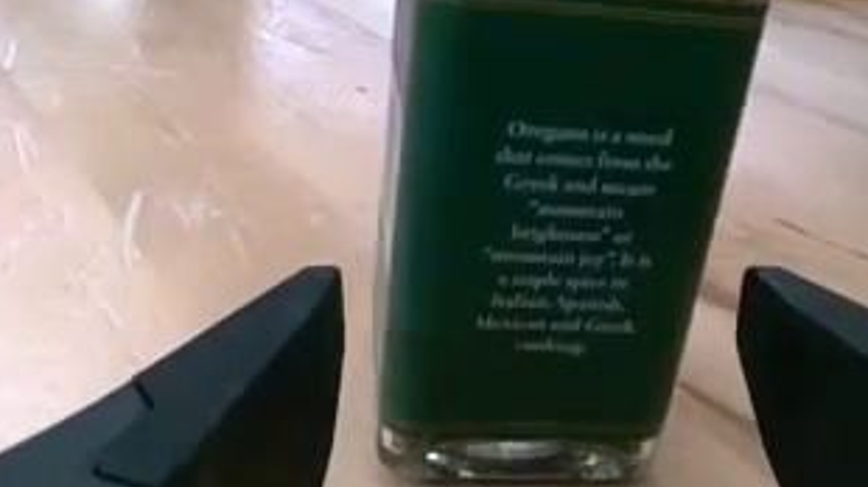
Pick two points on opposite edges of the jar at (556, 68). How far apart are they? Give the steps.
True span ≈ 4.3 cm
Edge pixels: (392, 57), (750, 83)
Apparent span = √((750 − 392)² + (83 − 57)²) = 359 px
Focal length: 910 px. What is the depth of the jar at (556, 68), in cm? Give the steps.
Depth = focal length × true span ÷ apparent span = 910 × 4.3 ÷ 359 = 10.9 cm
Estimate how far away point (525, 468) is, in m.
0.129
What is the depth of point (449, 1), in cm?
10.1
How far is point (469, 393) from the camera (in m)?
0.123
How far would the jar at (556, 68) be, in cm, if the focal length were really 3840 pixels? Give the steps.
Depth = focal length × true span ÷ apparent span = 3840 × 4.3 ÷ 359 = 46.0 cm
